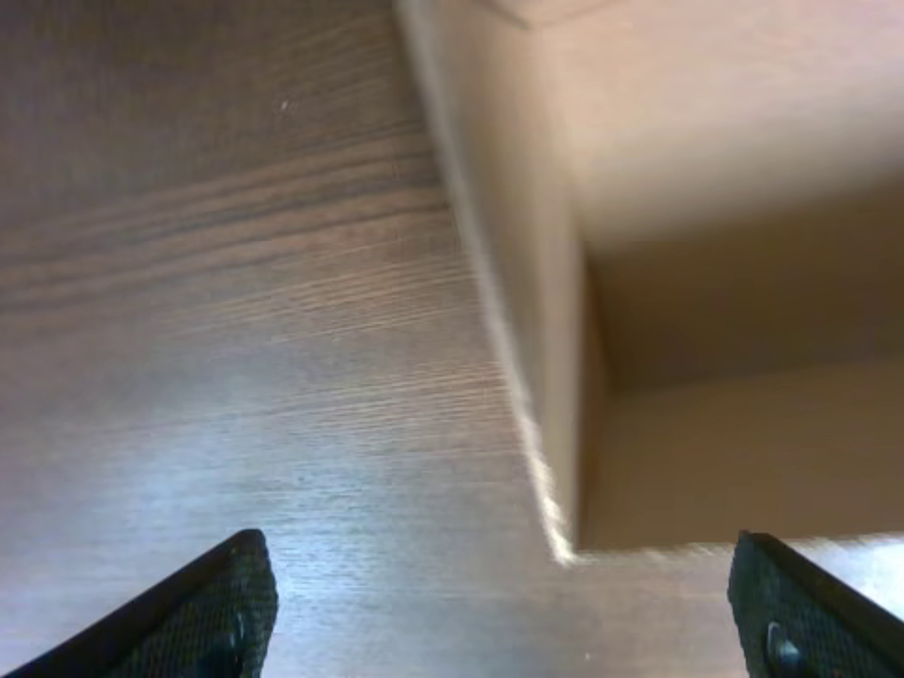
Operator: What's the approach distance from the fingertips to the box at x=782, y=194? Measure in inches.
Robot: 5.1 inches
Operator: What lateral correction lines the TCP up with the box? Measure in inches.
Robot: right by 3.5 inches
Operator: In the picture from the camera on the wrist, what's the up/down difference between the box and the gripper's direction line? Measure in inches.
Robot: up by 1.2 inches
